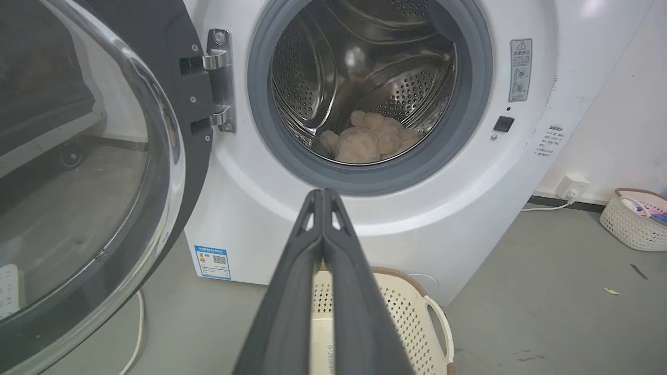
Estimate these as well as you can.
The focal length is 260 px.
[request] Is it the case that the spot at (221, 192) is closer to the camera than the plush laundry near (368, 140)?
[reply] Yep
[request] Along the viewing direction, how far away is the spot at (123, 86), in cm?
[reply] Approximately 19.3cm
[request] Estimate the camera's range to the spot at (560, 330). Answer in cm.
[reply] Approximately 61.6cm
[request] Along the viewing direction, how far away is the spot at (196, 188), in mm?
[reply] Approximately 360mm
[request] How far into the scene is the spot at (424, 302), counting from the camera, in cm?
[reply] Approximately 48.6cm
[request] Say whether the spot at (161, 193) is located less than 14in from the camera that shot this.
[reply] Yep
